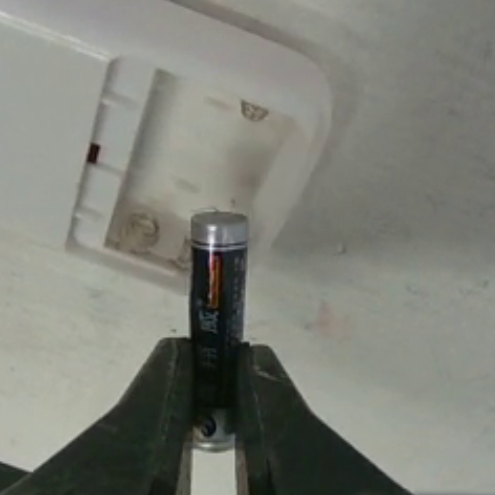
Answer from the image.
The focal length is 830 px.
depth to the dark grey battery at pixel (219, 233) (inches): 5.3
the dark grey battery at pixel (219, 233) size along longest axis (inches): 1.7
